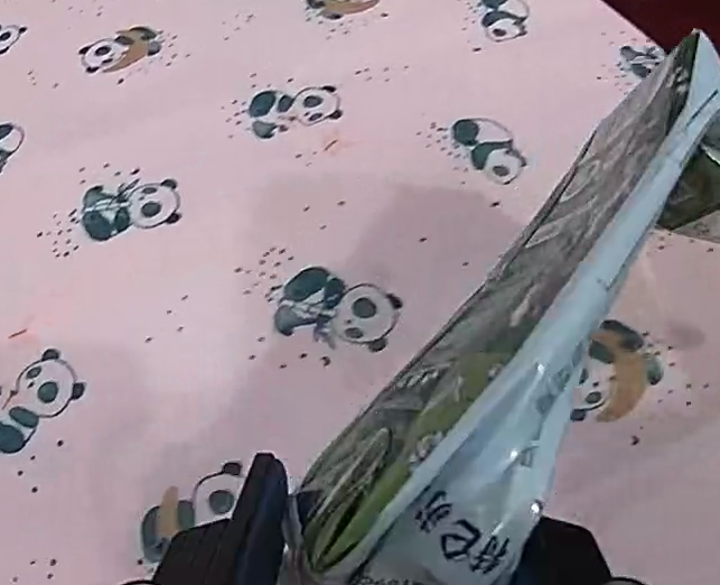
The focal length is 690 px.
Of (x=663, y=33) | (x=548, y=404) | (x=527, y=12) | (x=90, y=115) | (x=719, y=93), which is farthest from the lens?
(x=663, y=33)

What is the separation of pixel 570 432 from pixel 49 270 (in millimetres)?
169

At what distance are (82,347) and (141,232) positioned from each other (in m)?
0.045

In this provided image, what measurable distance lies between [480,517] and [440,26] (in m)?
0.240

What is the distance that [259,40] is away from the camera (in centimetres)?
27.3

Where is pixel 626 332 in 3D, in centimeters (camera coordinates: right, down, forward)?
(7.9, 1.2, 19.4)

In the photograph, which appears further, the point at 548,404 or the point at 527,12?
the point at 527,12

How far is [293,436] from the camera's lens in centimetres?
18.1

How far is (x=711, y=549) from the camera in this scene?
158 millimetres

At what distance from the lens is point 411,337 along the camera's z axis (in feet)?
0.645

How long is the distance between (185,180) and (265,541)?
16.1 cm

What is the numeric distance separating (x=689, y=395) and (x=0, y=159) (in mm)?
255

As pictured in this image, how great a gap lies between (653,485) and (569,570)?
0.335 feet

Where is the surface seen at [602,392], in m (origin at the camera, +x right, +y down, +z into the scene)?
(0.069, 0.028, 0.185)

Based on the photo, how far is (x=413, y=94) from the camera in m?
0.254

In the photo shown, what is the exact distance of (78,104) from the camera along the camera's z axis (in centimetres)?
25.4

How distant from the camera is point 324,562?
0.088 metres

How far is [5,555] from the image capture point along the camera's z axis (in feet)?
0.521

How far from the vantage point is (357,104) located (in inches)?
9.88

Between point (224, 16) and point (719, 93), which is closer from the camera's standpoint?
point (719, 93)

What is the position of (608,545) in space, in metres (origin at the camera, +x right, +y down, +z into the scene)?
(0.064, 0.066, 0.162)

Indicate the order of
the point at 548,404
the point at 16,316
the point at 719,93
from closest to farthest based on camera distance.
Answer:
the point at 548,404, the point at 719,93, the point at 16,316
